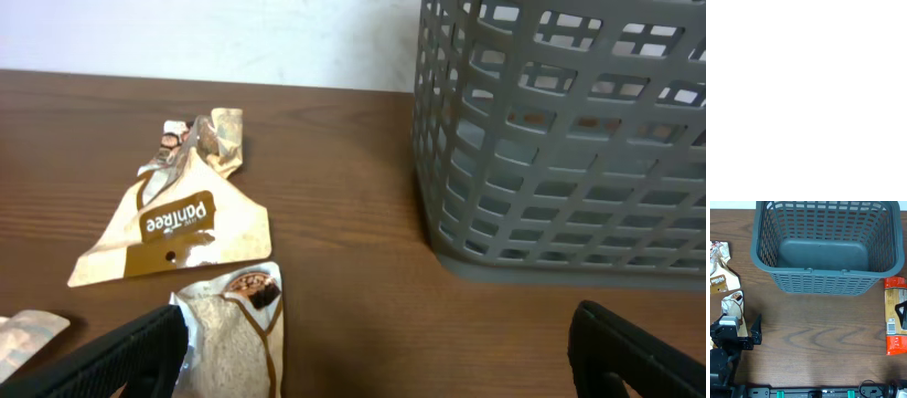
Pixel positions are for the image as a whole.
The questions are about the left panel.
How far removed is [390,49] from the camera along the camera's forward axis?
56.6cm

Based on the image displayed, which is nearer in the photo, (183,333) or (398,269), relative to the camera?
(183,333)

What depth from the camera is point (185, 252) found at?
28.3 cm

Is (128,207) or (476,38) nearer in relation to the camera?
(476,38)

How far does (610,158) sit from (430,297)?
165mm

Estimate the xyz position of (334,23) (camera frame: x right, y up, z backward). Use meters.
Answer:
(-0.033, 0.265, -0.539)

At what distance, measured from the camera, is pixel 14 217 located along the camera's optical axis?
327mm

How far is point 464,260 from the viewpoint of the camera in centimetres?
30.0

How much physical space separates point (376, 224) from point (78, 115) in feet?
1.398

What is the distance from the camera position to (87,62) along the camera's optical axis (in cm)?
55.8

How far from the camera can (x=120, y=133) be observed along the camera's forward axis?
1.465 feet

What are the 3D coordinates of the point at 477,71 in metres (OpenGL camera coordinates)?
(0.067, 0.070, -0.196)

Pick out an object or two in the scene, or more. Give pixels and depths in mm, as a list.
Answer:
- container (551,145): 196 mm
- beige packet (233,333): 225 mm

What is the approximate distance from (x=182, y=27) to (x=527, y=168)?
1.773ft

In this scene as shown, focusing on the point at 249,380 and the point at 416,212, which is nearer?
the point at 249,380

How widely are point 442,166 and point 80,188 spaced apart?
0.361 metres

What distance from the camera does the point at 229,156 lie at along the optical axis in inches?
14.92

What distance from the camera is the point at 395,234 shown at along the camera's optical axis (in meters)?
0.351
